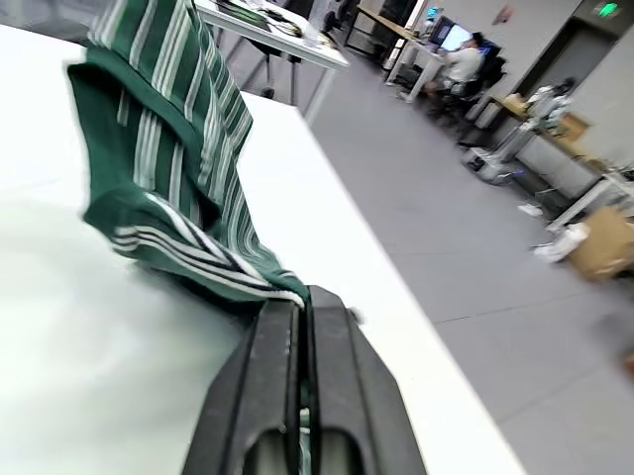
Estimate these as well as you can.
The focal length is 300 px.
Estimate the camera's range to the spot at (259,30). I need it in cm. The distance between the lens and the spot at (259,30) is 119.1 cm.
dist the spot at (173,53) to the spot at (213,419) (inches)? A straight line from the spot at (173,53) to the spot at (213,419) would be 5.8 in long.
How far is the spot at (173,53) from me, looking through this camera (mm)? The camera is separated from the spot at (173,53) by 131 mm.
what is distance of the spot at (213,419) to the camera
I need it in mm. In camera coordinates, the spot at (213,419) has a depth of 58 mm.
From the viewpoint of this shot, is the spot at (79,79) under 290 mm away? Yes.
